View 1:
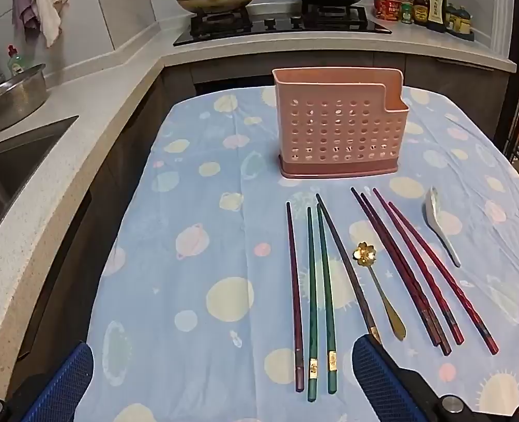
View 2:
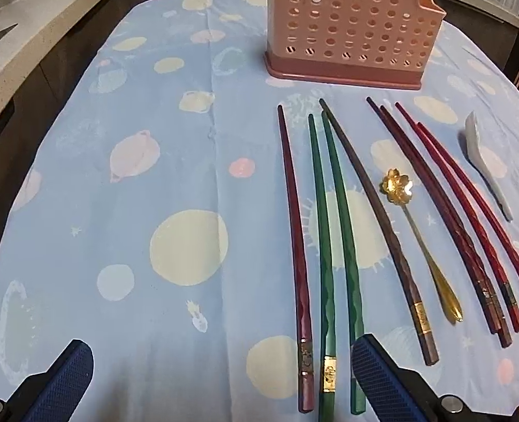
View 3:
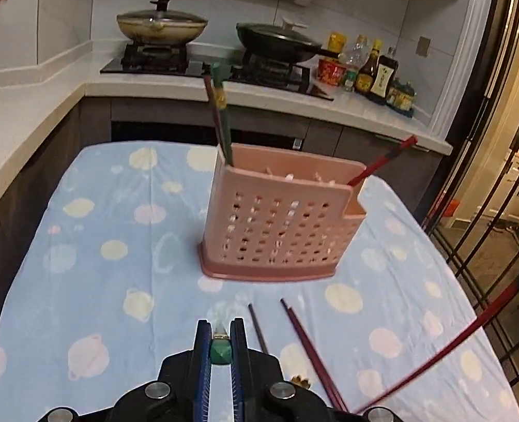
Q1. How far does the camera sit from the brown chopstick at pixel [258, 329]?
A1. 0.325 meters

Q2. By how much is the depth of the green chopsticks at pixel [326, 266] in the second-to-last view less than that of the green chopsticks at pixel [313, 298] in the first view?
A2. 0.126 meters

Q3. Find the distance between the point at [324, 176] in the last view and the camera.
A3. 0.389 meters

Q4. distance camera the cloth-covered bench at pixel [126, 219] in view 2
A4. 0.204 meters

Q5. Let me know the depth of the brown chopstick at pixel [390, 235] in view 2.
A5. 0.204 meters

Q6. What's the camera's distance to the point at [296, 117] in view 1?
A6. 0.396 meters

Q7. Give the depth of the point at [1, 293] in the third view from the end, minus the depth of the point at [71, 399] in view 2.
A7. 0.189 meters

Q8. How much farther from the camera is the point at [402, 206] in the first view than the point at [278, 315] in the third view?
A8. 0.058 meters

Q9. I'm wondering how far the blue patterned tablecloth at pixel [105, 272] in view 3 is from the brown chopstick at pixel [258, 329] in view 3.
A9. 0.184 meters

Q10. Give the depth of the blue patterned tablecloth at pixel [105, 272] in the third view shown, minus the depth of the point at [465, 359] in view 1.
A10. 0.081 meters

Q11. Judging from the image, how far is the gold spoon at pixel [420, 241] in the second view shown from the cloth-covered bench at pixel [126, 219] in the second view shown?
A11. 0.206 meters

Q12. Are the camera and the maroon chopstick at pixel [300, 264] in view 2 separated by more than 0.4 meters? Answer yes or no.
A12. No

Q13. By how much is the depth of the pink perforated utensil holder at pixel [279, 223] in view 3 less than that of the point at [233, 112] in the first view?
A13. 0.288 meters

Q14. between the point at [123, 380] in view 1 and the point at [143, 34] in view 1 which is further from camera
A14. The point at [143, 34] in view 1

